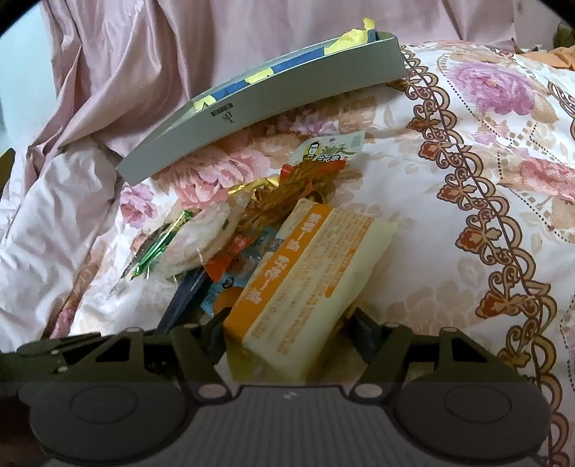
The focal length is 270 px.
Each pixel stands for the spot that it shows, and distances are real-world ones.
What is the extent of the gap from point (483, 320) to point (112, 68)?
2.234 feet

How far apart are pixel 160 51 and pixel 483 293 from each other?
58.1cm

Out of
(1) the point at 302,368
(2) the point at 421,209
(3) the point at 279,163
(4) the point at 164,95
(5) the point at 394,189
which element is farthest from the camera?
(4) the point at 164,95

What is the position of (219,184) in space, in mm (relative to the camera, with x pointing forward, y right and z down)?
(305, -85, -79)

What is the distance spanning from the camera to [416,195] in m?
0.187

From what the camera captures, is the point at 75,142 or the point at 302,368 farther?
the point at 75,142

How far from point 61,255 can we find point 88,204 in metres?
0.107

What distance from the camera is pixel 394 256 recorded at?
0.166 m

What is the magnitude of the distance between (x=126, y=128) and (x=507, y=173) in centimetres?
58.5

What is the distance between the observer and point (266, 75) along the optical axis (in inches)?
14.87

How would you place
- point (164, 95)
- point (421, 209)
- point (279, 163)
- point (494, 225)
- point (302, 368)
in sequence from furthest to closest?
point (164, 95), point (279, 163), point (421, 209), point (494, 225), point (302, 368)

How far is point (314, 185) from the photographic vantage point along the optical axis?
0.214 m

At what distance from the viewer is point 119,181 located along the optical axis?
1.507ft

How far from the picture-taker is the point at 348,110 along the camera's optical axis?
220 mm

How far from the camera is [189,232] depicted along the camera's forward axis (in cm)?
20.1

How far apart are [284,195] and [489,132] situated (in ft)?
0.663

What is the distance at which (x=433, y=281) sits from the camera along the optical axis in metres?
0.142

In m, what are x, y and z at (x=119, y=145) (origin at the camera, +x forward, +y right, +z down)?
(0.409, -0.331, -0.203)

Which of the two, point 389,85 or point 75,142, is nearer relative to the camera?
point 389,85

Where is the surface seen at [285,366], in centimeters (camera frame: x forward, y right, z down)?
(10.1, -0.2, 4.7)

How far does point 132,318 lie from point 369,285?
23.6cm

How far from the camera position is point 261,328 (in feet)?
0.372

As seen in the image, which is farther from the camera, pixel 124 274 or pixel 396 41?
pixel 124 274
